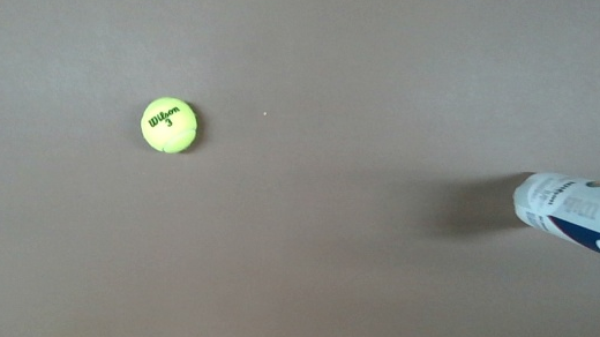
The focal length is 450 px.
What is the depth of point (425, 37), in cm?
56.8
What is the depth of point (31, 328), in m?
0.672
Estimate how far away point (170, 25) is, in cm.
57.6
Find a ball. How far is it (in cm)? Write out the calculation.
Pixel: (169, 124)
Endpoints: (141, 125), (196, 125)
Size in the image = 196 - 141 = 55 px
True size ≈ 6.8 cm
Depth = focal length × true size / size in the image = 450 × 6.8 / 55 = 55.6 cm
